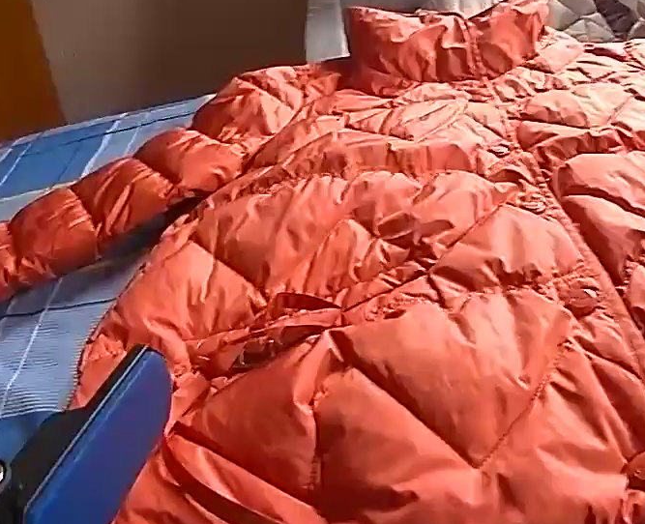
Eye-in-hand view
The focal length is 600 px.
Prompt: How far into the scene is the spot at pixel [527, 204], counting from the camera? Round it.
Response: 36 centimeters

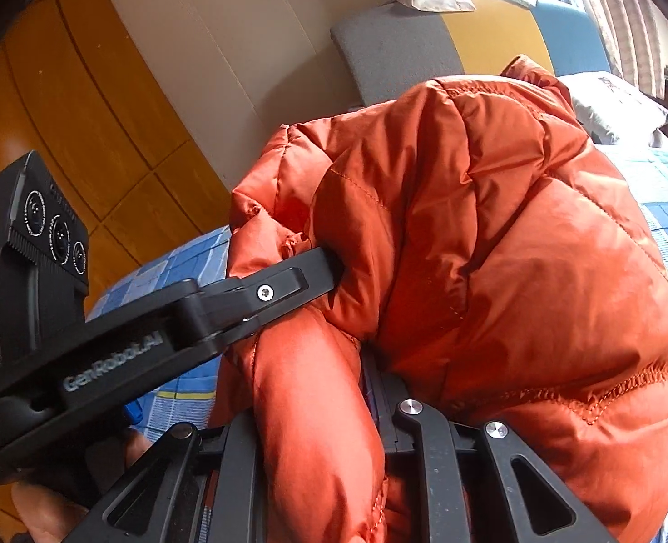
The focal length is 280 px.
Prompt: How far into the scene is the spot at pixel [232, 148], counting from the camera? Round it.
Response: 134 centimeters

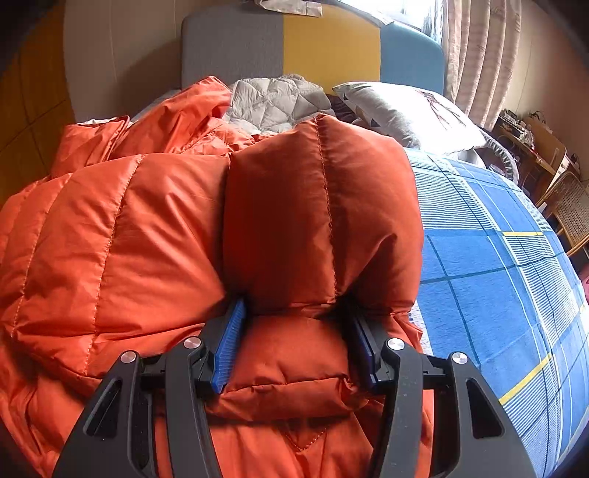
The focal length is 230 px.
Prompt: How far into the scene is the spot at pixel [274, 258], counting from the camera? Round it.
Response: 9 centimeters

